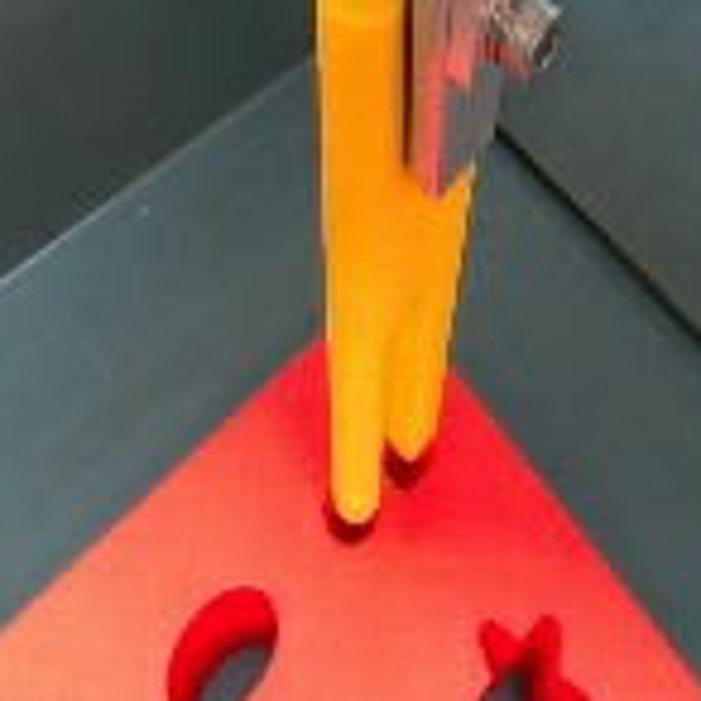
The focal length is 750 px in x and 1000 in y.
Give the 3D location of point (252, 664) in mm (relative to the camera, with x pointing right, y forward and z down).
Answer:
(-36, 282, 86)

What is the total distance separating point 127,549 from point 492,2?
19.3cm

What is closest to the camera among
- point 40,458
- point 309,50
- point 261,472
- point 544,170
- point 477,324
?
point 261,472

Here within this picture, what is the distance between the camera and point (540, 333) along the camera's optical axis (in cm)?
34.8

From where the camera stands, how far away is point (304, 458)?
26.9cm

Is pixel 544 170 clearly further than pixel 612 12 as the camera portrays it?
Yes

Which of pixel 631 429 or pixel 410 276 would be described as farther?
pixel 631 429

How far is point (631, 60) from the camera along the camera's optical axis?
1.147 feet

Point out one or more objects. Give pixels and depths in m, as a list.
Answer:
- bar [381,208]: 0.154 m

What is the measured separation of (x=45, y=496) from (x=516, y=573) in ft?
0.623

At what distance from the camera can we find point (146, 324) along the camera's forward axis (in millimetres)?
347

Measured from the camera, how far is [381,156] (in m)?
0.145

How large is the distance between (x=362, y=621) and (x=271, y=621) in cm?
3.6

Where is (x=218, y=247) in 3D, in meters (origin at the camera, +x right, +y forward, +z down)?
(-0.064, 0.365, -0.038)

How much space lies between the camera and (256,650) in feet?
0.932

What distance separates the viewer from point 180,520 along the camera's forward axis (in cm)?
25.8

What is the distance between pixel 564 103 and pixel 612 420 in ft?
0.406

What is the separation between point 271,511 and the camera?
260mm
